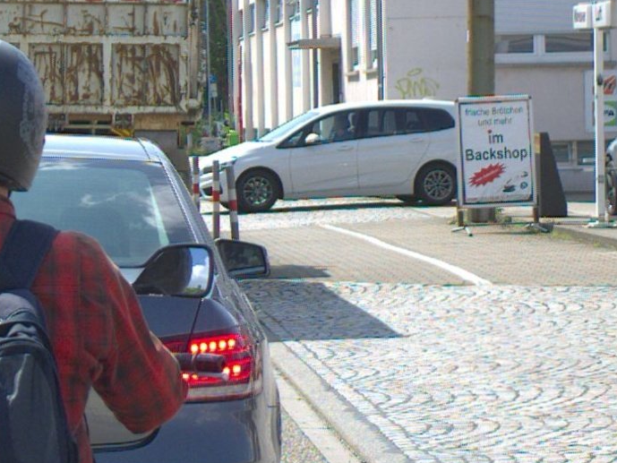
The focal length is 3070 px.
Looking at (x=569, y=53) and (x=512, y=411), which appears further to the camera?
(x=569, y=53)

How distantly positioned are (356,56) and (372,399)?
43.5 metres

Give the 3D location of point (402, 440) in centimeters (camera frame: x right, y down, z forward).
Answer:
(44, 97, 1442)

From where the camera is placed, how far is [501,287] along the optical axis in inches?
961

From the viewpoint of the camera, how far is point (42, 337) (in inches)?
186

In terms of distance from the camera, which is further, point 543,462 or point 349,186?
point 349,186

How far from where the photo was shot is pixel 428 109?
47498mm

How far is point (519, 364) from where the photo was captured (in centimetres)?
1802

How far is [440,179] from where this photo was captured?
46743mm

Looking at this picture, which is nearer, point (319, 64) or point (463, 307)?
point (463, 307)

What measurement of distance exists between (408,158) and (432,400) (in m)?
30.7

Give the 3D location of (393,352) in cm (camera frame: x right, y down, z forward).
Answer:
(53, 75, 1921)

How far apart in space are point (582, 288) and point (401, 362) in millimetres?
5842

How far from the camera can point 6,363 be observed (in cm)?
463

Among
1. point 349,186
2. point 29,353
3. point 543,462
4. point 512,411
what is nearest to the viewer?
point 29,353

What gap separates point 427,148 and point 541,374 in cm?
2935

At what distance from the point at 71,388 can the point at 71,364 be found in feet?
0.36

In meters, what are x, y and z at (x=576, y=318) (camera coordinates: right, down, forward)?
(1.85, 0.59, 21.41)

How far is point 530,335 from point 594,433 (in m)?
5.65

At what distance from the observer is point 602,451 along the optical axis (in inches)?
539

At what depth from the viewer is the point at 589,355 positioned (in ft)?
60.3

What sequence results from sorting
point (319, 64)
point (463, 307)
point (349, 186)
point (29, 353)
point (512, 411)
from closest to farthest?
point (29, 353), point (512, 411), point (463, 307), point (349, 186), point (319, 64)

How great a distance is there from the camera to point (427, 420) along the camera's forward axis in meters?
15.2
